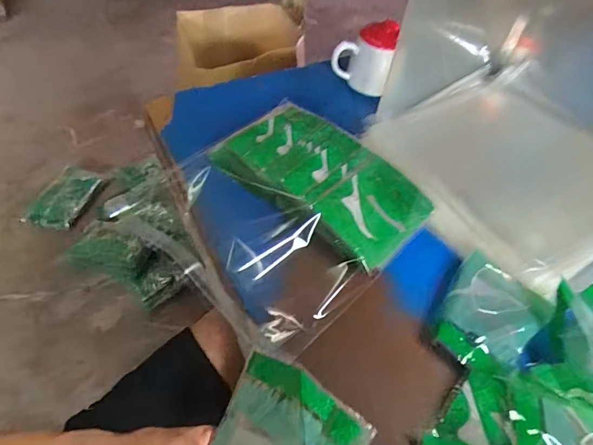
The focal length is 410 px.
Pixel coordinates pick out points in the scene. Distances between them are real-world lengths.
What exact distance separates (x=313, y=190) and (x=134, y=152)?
146.9 cm

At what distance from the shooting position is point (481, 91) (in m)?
0.73

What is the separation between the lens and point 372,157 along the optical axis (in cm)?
55.2

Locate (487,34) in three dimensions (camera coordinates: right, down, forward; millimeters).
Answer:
(333, -327, 715)

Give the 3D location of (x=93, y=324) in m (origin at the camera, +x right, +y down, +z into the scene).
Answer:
(-0.594, 0.297, 1.202)

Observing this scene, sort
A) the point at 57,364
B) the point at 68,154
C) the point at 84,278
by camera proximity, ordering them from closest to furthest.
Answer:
the point at 57,364 < the point at 84,278 < the point at 68,154

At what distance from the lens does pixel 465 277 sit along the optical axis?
0.47 meters

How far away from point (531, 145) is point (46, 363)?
50.40 inches

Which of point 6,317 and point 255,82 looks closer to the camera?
point 255,82

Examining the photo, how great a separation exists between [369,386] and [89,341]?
40.81 inches

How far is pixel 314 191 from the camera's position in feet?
1.66

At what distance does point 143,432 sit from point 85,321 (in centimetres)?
99.0

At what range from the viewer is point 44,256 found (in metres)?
1.31

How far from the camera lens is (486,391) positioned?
1.289ft

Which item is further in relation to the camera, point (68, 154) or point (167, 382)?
point (68, 154)

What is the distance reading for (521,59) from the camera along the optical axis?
0.69m

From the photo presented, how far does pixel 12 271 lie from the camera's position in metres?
1.30

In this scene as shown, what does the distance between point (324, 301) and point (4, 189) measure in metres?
1.58

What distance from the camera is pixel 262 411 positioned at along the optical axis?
34.6 centimetres

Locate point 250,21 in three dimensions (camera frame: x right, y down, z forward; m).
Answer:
(-0.121, -0.530, 1.084)

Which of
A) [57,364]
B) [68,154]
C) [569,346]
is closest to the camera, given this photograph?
[569,346]

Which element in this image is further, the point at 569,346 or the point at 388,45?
the point at 388,45

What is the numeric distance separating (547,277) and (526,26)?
42.1cm
